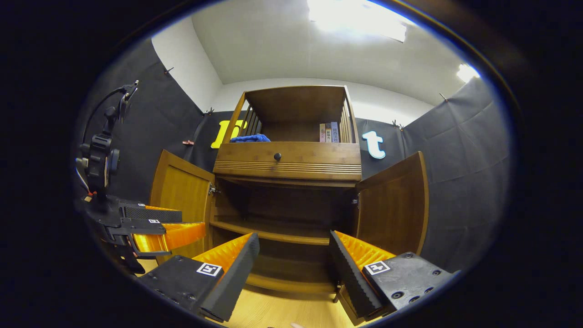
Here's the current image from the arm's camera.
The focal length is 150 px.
### Compute the depth of the wooden shoe cabinet at (287,166) in camera coordinates. (Unit: centimetres)
48.9 cm

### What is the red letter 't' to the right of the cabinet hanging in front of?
The 't' is light blue, not red; it's against a dark curtain.

### Say which is nearer to the lens: the spot at (290,116) or the spot at (381,175).
the spot at (381,175)

### Who's farther from the camera here, the spot at (393,135) or the spot at (411,110)?
the spot at (411,110)

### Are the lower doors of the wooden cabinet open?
Yes, both are open.

### distance the spot at (211,166) and the wooden shoe cabinet at (287,166)
(Unit: centimetres)
79.7 cm

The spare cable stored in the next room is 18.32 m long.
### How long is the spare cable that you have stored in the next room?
18.32 m

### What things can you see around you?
I can see a wooden cabinet with open doors, a blue cloth-like item, a few upright book-like items, yellow and blue letters, dark curtains, ceiling lights and gripper fingers.

